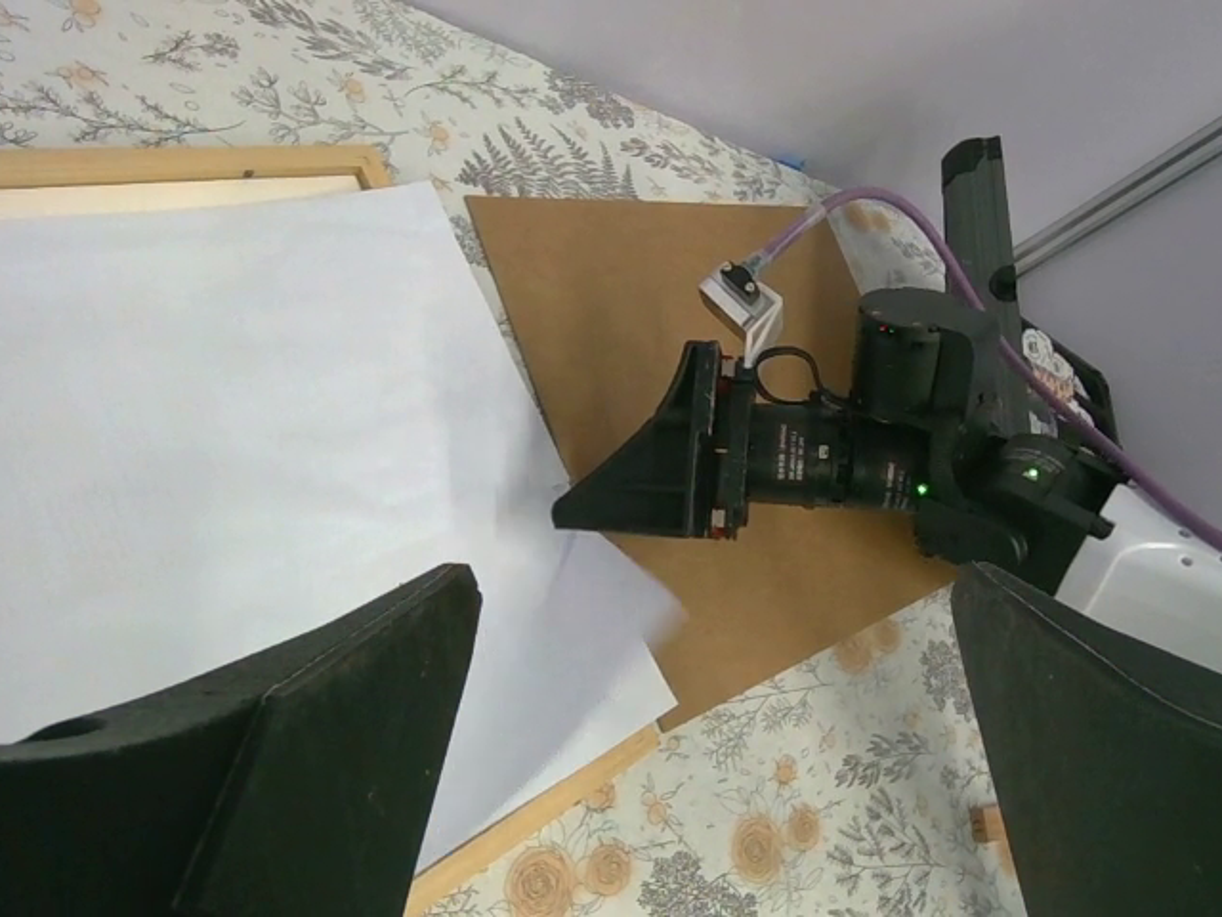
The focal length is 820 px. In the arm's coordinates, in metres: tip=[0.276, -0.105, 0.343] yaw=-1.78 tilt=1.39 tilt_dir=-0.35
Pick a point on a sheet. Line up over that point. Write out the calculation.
Sheet: at (235, 434)
Going straight down, the gripper lands at: (310, 762)
Offset right in the picture ≈ -0.069 m
Offset up in the picture ≈ 0.154 m
Picture right, in the arm's axes = (cos(yaw), sin(yaw)) = (cos(-1.78), sin(-1.78)) = (-0.208, -0.978)
Picture up, in the arm's axes = (-sin(yaw), cos(yaw)) = (0.978, -0.208)
Move = offset right × picture right + offset up × picture up = -0.069 × (-0.208, -0.978) + 0.154 × (0.978, -0.208) = (0.165, 0.035) m
Target = tip + move = (0.276, -0.105) + (0.165, 0.035) = (0.441, -0.070) m
Length of the move = √(0.165² + 0.035²) = 0.169 m
Lined up before moving (within 0.02 m)? 0.169 ≥ 0.02, so no
